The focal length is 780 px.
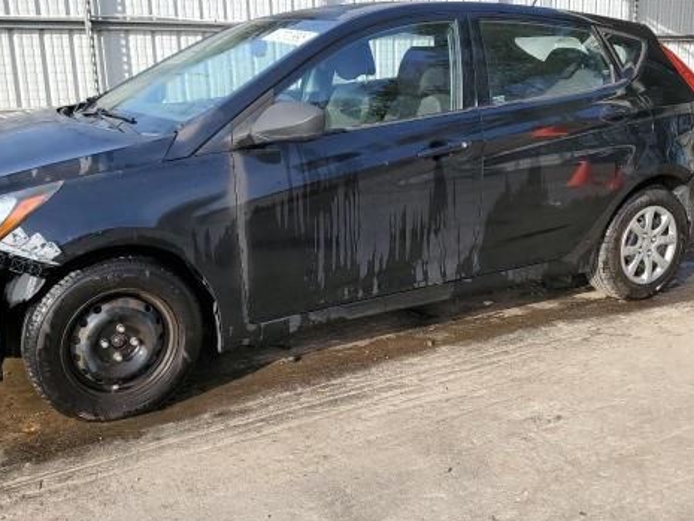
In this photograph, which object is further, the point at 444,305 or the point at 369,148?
the point at 444,305

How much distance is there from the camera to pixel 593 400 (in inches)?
145

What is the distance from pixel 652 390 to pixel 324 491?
1.75 metres

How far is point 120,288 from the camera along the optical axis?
10.5 feet

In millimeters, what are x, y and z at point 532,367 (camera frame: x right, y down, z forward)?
(927, 538, 4027)

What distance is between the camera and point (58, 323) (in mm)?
3113

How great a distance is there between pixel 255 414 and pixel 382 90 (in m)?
1.66

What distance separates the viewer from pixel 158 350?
3421 millimetres

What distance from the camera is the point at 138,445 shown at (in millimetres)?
3250

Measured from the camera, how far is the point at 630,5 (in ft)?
53.0

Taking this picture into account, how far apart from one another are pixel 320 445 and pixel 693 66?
16.8 metres

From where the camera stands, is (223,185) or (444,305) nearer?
(223,185)

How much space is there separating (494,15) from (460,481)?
2.48m

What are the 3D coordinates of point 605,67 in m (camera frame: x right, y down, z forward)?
(1.50, -1.12, 4.62)

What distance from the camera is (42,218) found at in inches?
119

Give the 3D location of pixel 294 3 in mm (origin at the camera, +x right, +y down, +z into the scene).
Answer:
(-809, -3985, 12008)

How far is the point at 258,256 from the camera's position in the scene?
3480 mm

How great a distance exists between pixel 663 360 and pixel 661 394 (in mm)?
426

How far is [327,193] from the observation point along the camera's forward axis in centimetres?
359

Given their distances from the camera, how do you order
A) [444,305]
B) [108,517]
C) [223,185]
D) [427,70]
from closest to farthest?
[108,517], [223,185], [427,70], [444,305]

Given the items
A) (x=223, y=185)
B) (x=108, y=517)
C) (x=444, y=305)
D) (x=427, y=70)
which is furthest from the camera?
(x=444, y=305)

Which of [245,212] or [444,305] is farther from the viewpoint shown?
[444,305]

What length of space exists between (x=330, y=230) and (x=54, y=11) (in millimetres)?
8247
